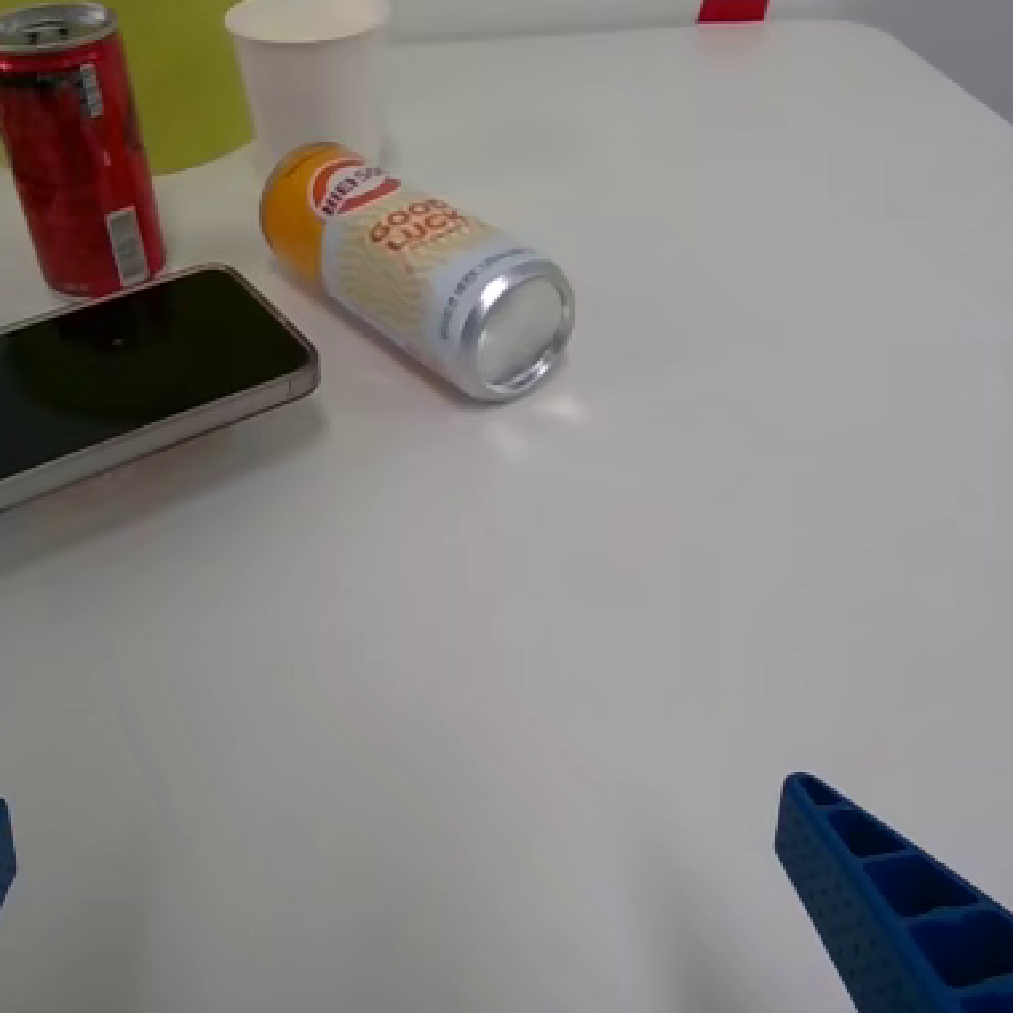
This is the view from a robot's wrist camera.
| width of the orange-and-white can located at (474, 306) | 5.1 centimeters. |
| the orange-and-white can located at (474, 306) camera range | 33.9 centimeters. |
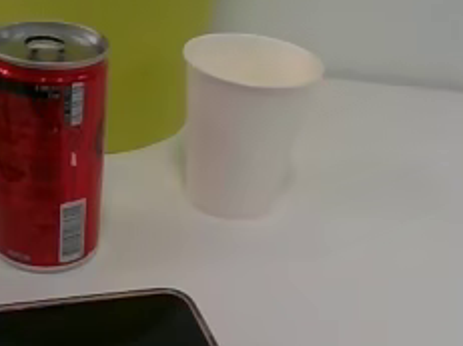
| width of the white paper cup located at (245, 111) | 5.6 centimeters. |
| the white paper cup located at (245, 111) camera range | 38.3 centimeters. |
